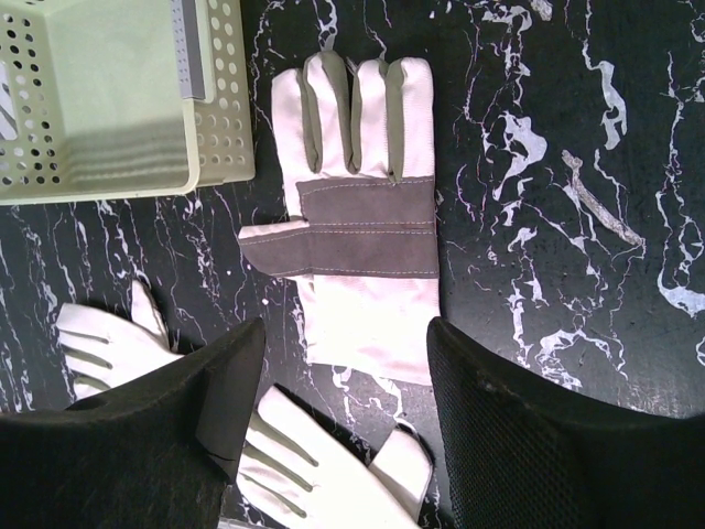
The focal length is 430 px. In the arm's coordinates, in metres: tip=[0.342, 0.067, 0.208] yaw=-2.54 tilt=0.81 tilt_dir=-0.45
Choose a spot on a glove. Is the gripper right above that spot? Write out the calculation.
Glove: pixel (356, 245)
Where the gripper would land: (470, 254)
Error right in the image ≈ -0.087 m
Error up in the image ≈ 0.003 m
Image right, in the arm's axes = (cos(yaw), sin(yaw)) = (cos(-2.54), sin(-2.54)) = (-0.824, -0.566)
Image up, in the arm's axes = (-sin(yaw), cos(yaw)) = (0.566, -0.824)
Move = error right · image right + error up · image up = -0.087 · (-0.824, -0.566) + 0.003 · (0.566, -0.824) = (0.073, 0.047) m
New position = tip + move = (0.342, 0.067) + (0.073, 0.047) = (0.415, 0.114) m
Distance to move = √(0.073² + 0.047²) = 0.087 m
Lined up (within 0.02 m)? 0.087 ≥ 0.02, so no
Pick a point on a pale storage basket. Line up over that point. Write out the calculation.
Pale storage basket: pixel (104, 120)
Where the gripper would land: (470, 254)
Error right in the image ≈ -0.386 m
Error up in the image ≈ 0.117 m
Image right, in the arm's axes = (cos(yaw), sin(yaw)) = (cos(-2.54), sin(-2.54)) = (-0.824, -0.566)
Image up, in the arm's axes = (-sin(yaw), cos(yaw)) = (0.566, -0.824)
Move = error right · image right + error up · image up = -0.386 · (-0.824, -0.566) + 0.117 · (0.566, -0.824) = (0.384, 0.122) m
New position = tip + move = (0.342, 0.067) + (0.384, 0.122) = (0.726, 0.189) m
Distance to move = √(0.384² + 0.122²) = 0.403 m
Lined up before moving (within 0.02 m)? 0.403 ≥ 0.02, so no
